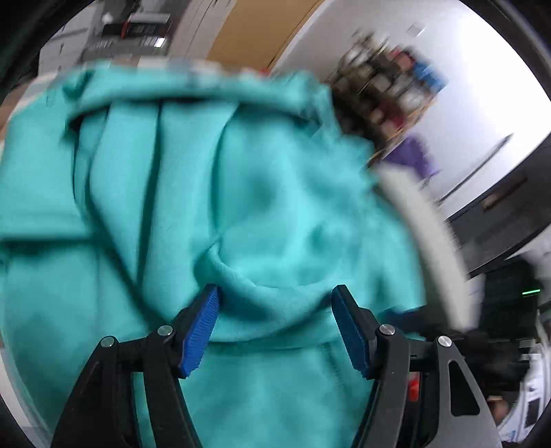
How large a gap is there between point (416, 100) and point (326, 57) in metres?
0.93

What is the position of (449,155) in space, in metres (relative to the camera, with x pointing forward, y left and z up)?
(0.911, -1.074, 0.485)

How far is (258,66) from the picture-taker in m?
1.54

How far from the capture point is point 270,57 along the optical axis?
1481 millimetres

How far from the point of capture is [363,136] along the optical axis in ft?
3.76

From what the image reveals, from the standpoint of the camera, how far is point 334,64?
1.24 meters

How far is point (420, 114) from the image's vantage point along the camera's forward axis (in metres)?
0.84

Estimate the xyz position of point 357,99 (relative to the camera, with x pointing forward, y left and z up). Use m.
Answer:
(1.041, -0.506, 0.829)

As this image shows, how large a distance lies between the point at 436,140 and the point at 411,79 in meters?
0.42

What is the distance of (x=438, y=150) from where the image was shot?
95.2 cm

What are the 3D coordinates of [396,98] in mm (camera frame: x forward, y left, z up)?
(865, -681, 762)

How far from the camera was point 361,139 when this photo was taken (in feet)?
3.80

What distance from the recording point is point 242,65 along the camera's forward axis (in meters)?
1.46

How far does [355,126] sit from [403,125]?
32.9 centimetres

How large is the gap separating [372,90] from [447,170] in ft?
2.21

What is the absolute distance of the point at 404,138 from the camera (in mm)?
989
